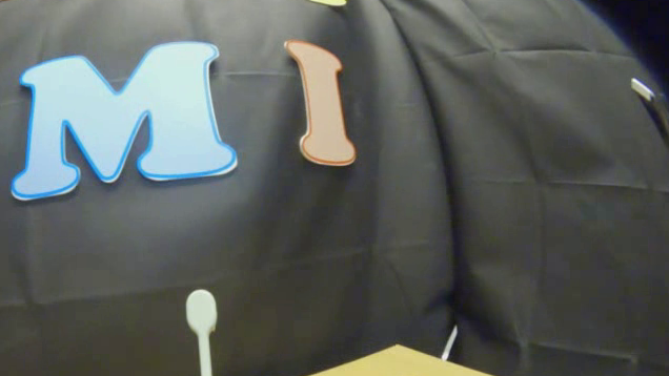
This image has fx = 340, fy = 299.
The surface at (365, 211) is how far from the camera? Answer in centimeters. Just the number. 76.3
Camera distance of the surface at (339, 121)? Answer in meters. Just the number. 0.774
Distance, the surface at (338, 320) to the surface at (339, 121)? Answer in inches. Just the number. 19.6
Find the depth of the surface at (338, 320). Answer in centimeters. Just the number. 66.4
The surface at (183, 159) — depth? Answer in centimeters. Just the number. 53.9
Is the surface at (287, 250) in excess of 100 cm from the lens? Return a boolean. False
